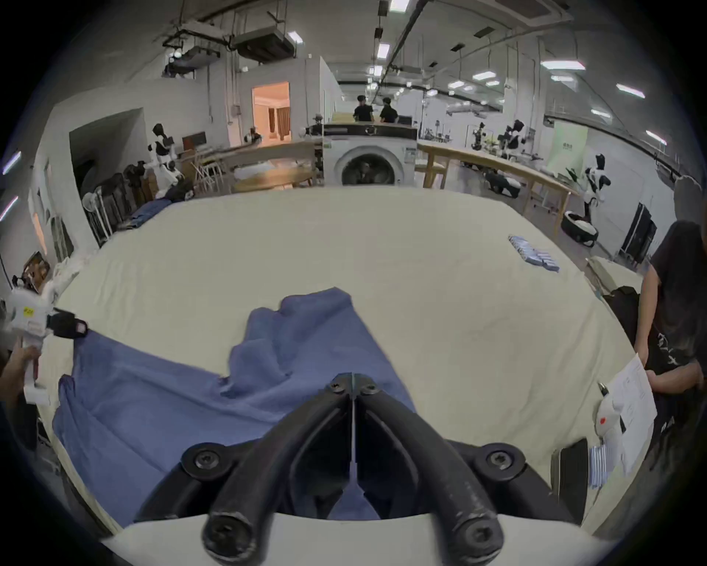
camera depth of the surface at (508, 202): 2.89 m
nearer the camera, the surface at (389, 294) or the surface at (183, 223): the surface at (389, 294)
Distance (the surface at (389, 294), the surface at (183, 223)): 0.75 m
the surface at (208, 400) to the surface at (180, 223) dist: 0.70 m
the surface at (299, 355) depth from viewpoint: 0.24 m
